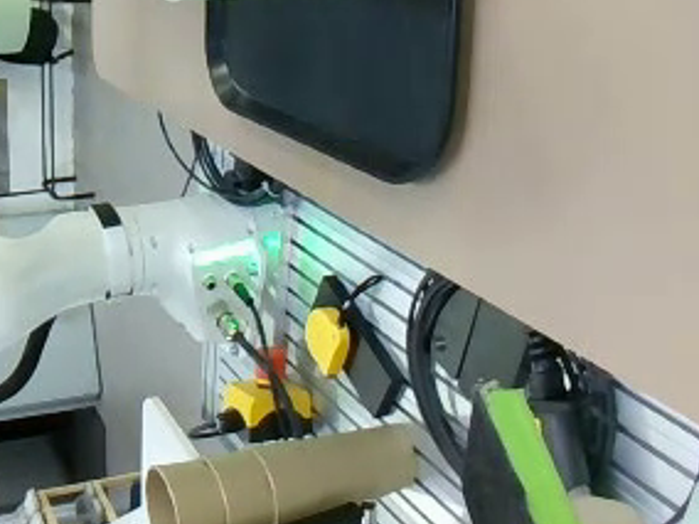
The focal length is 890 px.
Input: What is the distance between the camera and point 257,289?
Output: 1027 mm.
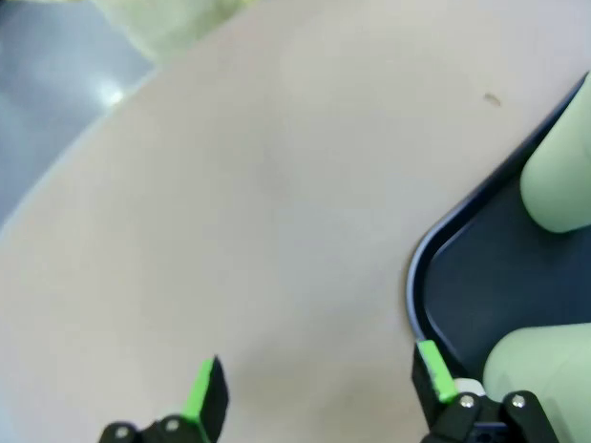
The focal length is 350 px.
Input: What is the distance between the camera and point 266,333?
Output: 243 mm.
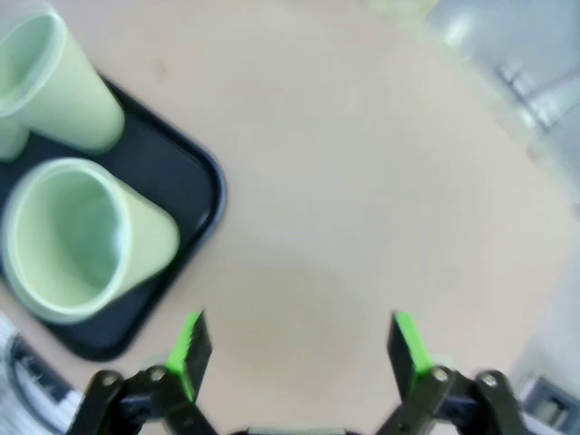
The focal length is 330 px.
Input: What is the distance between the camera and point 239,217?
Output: 315 mm.
